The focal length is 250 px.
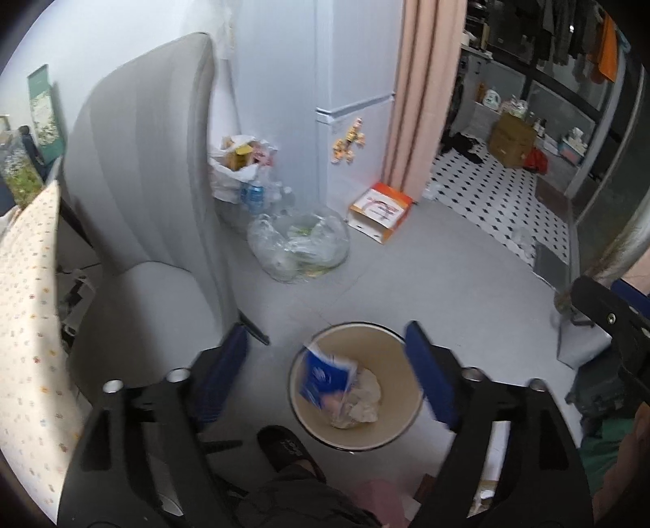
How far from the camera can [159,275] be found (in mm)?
493

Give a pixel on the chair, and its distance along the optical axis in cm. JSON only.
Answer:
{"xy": [146, 195], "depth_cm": 38.6}

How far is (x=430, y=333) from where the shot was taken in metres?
0.872

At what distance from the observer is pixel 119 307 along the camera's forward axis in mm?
431

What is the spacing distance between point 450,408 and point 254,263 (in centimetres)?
104.5

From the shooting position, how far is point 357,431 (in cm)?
49.1

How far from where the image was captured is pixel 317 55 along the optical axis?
535mm

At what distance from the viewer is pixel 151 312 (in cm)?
43.4

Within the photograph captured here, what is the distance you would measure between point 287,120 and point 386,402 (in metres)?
0.940

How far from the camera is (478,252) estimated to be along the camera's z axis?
1113 mm

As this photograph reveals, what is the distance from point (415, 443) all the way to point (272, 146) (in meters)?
1.247

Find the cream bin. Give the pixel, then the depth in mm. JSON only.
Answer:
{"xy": [400, 426], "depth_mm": 363}

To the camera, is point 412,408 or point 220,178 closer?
point 412,408

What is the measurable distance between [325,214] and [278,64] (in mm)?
555

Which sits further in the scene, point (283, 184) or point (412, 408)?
point (283, 184)

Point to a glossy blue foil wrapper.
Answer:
(325,379)

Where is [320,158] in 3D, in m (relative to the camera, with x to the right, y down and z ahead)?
(-0.014, -0.356, 0.823)

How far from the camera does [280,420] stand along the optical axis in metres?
0.691

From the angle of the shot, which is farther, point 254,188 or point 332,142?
point 254,188

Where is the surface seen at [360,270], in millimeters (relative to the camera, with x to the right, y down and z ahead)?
(148, 42, 1039)
